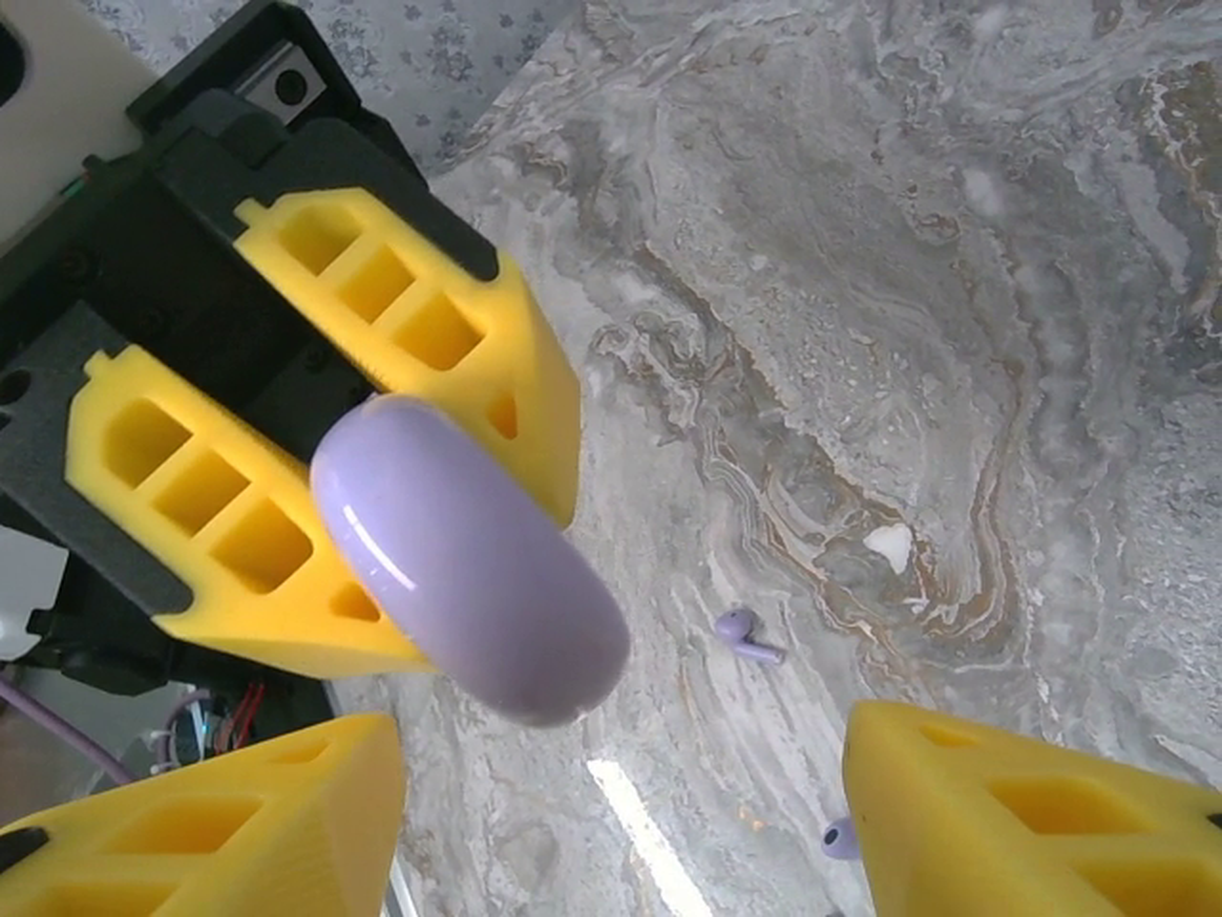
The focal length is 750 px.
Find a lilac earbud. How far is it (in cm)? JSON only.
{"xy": [736, 625], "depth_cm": 32.8}
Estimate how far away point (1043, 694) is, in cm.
26.5
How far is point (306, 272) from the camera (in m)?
0.11
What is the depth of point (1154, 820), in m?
0.06
